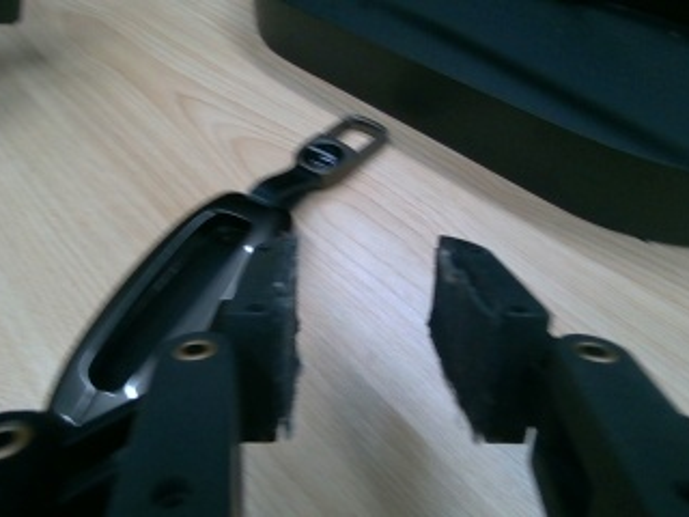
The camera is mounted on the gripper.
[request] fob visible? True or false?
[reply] true
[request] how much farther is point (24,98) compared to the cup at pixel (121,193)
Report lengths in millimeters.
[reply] cup not found
